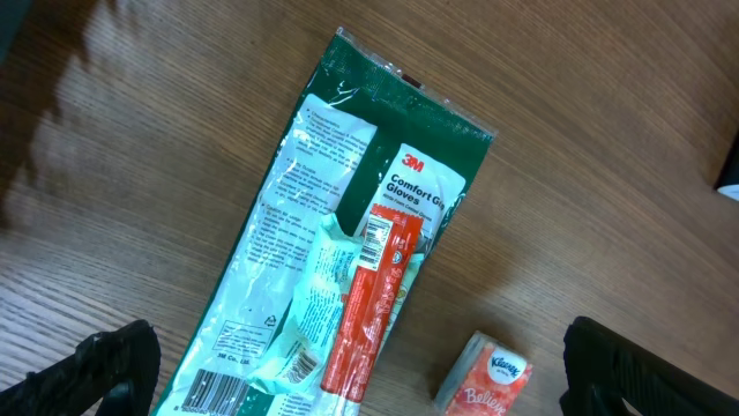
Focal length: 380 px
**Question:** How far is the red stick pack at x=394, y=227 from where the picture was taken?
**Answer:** Around 230 millimetres.

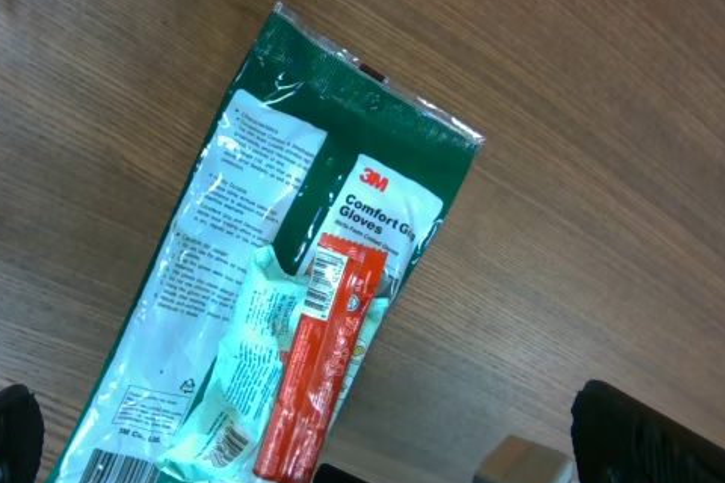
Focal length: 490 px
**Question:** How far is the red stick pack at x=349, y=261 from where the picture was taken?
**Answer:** Around 227 millimetres.

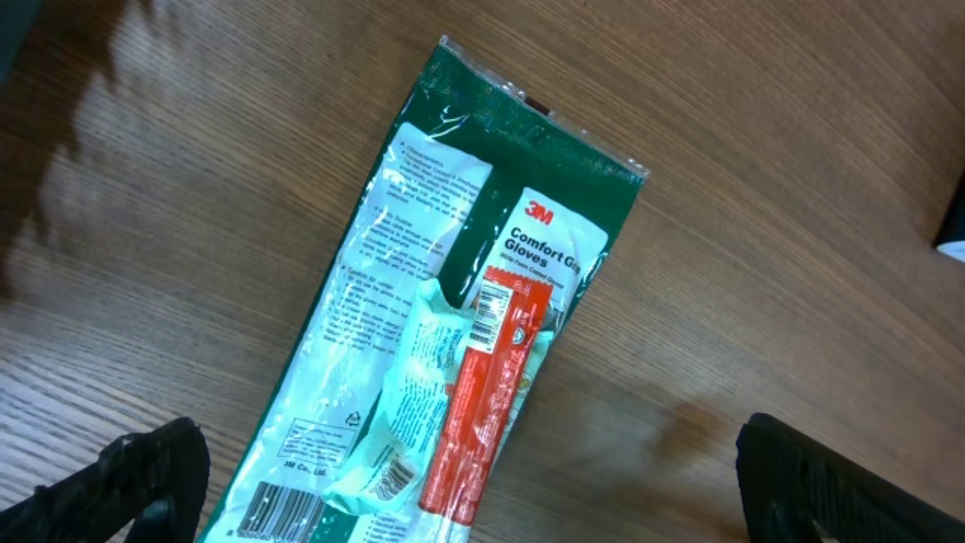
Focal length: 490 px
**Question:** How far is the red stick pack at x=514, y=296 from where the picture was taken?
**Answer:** Around 226 millimetres.

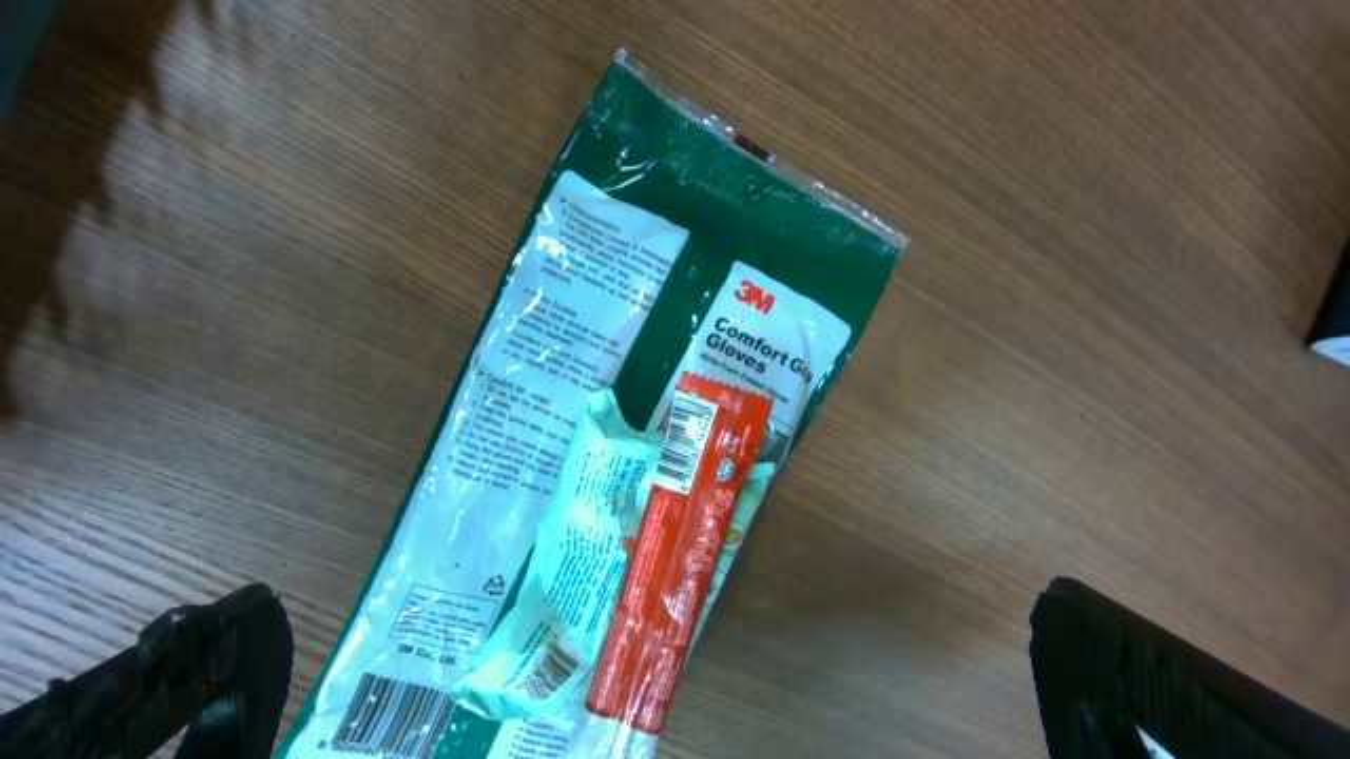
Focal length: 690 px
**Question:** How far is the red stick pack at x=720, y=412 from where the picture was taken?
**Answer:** Around 226 millimetres.

